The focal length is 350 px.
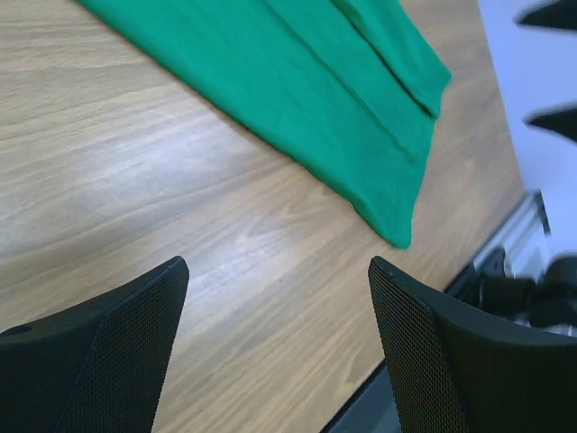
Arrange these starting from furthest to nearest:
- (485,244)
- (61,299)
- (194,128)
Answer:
(485,244) > (194,128) > (61,299)

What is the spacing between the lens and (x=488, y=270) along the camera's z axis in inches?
20.34

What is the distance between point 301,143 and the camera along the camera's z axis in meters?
0.31

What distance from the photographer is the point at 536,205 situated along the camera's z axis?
2.227ft

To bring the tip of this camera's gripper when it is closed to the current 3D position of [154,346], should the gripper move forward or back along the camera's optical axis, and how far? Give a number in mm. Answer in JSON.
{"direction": "back", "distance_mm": 34}

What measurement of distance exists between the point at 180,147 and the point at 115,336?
18.0cm

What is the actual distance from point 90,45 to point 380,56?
0.985ft

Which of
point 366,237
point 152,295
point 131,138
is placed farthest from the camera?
point 366,237

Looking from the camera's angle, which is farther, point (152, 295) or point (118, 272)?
point (118, 272)

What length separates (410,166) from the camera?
421 millimetres

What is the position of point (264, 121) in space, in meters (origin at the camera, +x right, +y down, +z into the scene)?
(-0.022, -0.082, 0.289)

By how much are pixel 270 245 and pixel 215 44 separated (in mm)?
161

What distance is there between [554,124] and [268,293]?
24.5 centimetres

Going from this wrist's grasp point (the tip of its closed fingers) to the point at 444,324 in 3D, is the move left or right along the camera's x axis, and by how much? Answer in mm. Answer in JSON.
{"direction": "right", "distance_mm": 41}

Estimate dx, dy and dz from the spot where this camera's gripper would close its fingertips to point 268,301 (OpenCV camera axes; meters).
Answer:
(-0.012, 0.046, 0.134)

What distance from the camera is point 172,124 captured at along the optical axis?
24.6 cm

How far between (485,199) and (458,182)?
86 mm

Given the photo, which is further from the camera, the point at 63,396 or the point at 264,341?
the point at 264,341

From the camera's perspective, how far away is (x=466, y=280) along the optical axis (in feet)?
1.58

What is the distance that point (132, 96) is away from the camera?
0.23 m

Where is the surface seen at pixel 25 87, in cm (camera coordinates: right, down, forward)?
(-14.8, -7.5, 19.5)

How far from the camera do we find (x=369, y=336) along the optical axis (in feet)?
1.16

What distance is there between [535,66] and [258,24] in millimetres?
529

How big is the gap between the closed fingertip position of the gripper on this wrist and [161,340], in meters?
0.05

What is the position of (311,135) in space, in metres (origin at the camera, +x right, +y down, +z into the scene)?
(0.019, -0.078, 0.322)

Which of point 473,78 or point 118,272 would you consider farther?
point 473,78

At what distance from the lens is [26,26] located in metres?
0.20
